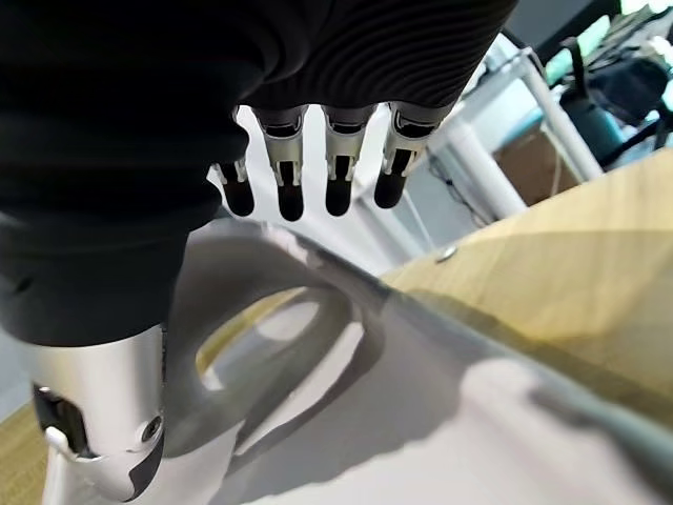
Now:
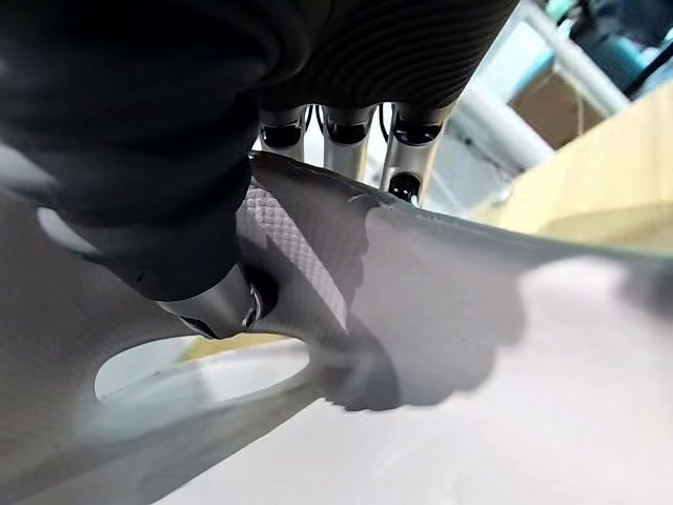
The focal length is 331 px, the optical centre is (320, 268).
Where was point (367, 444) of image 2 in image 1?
out of view
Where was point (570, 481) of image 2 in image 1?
out of view
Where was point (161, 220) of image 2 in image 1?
on the gripper
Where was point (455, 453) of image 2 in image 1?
out of view
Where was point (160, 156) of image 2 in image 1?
on the gripper
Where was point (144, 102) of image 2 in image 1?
on the gripper
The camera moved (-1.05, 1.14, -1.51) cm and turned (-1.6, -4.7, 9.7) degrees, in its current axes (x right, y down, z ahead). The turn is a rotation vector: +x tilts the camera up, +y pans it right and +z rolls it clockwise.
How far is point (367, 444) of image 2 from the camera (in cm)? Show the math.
Same point in image 1: out of view, so can't triangulate
Estimated depth ≈ 9.3 cm
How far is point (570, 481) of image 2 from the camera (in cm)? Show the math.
Same point in image 1: out of view, so can't triangulate
Estimated depth ≈ 7.4 cm
